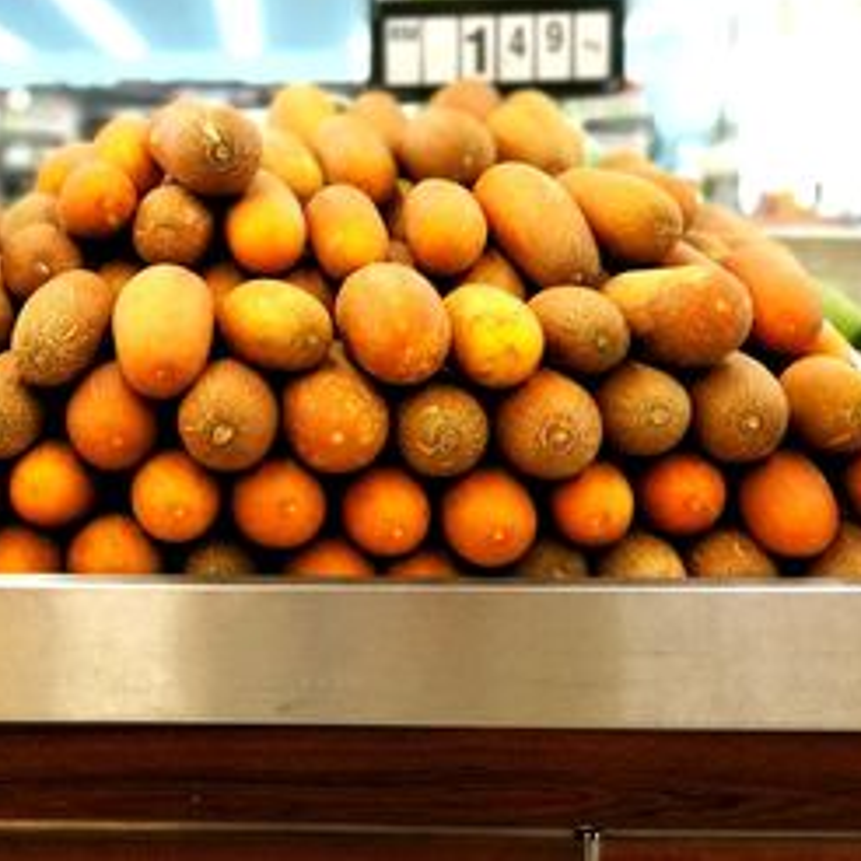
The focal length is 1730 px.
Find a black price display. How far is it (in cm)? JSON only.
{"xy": [498, 43], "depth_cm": 214.4}
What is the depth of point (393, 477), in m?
1.115
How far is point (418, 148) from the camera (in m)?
1.231
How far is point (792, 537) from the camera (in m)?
1.116
